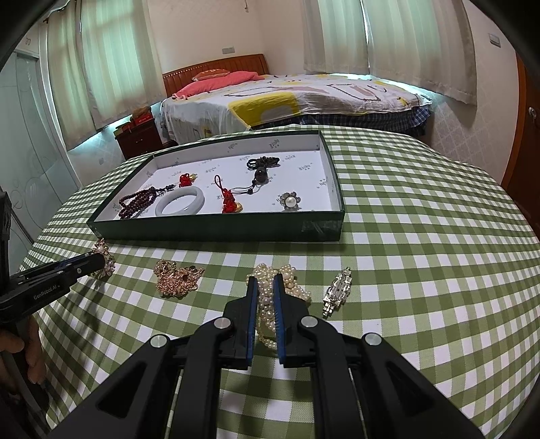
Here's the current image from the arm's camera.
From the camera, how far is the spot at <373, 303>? About 13.2 centimeters from the camera.
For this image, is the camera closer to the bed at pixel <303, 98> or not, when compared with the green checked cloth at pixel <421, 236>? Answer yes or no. no
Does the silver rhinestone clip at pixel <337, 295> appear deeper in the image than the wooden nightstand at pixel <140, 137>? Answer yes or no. no
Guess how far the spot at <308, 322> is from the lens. Close to 7.1 centimeters.
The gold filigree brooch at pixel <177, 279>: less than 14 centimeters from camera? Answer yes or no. no
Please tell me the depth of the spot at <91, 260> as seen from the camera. It's roughly 16.1 centimeters from the lens.
